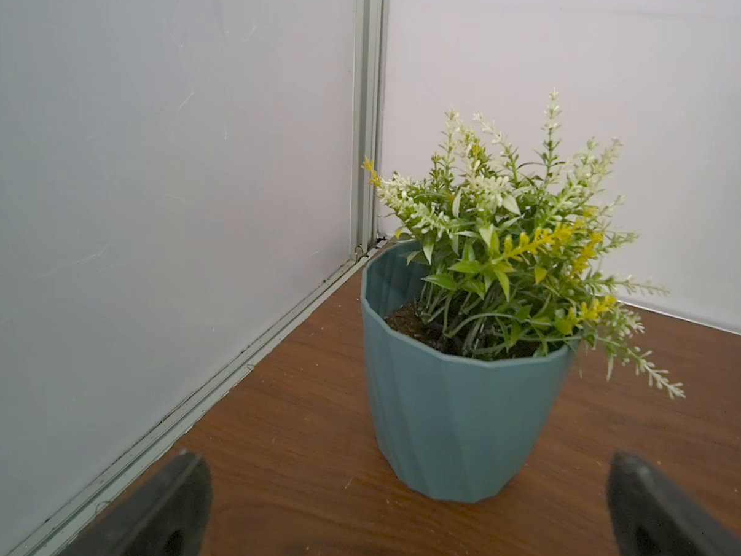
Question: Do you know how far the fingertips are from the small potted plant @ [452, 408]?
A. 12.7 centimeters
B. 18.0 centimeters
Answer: A. 12.7 centimeters

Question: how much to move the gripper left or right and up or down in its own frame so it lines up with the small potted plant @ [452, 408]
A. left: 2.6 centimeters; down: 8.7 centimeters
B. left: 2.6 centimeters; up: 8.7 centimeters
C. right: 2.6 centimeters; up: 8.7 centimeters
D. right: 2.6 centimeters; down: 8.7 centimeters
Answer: D. right: 2.6 centimeters; down: 8.7 centimeters

